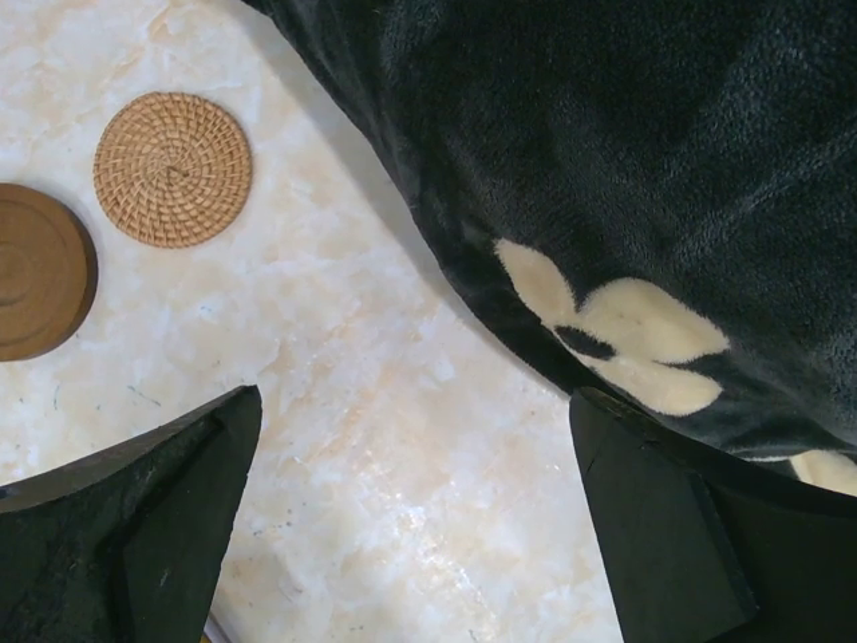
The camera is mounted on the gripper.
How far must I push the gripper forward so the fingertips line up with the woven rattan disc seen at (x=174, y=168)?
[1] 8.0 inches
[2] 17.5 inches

1

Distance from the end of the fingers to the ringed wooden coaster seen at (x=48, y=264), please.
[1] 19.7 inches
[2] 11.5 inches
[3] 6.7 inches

2

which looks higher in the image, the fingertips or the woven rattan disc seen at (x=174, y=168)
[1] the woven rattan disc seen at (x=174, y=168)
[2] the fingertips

1

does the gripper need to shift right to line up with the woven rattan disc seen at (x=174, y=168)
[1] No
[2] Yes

1

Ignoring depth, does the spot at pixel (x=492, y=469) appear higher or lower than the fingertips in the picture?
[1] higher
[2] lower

2

